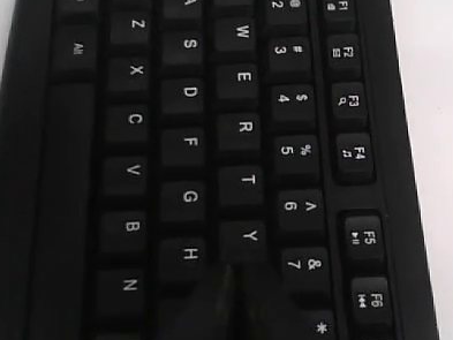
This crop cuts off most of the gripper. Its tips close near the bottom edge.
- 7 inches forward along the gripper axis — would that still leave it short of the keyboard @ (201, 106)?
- nope
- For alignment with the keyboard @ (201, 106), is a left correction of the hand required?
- yep
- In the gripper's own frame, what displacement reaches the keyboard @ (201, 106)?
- 0.4 inches left / 1.1 inches up / 3.5 inches forward
